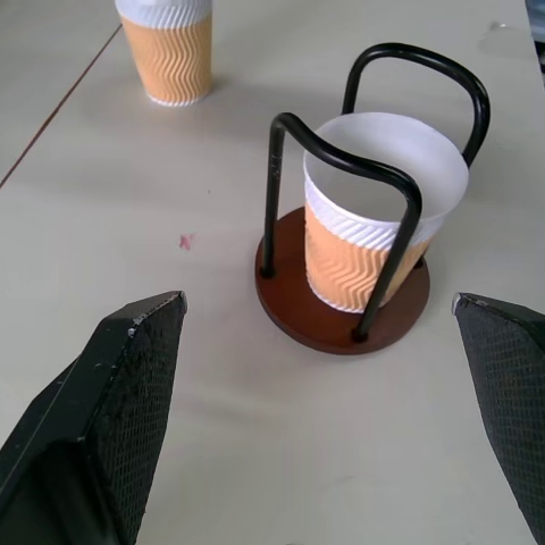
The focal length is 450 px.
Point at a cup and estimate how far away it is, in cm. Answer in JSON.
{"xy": [167, 31], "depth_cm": 28.6}
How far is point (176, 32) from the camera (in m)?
0.288
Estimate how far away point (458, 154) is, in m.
0.200
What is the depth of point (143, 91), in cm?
35.5
